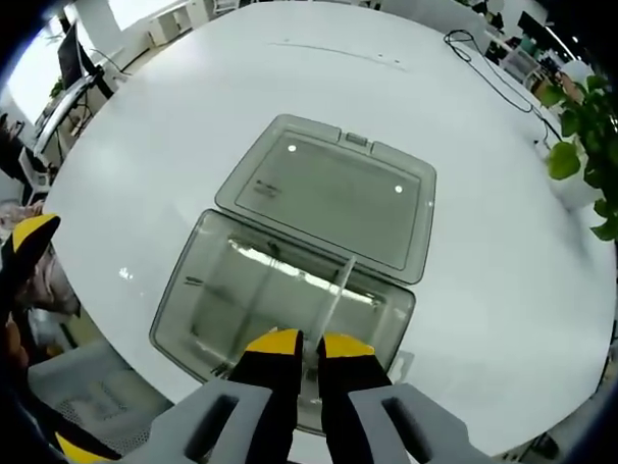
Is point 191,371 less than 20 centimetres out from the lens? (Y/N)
Y
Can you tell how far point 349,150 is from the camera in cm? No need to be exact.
18
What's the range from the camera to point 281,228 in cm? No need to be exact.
15
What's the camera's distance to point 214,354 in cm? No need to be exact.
15
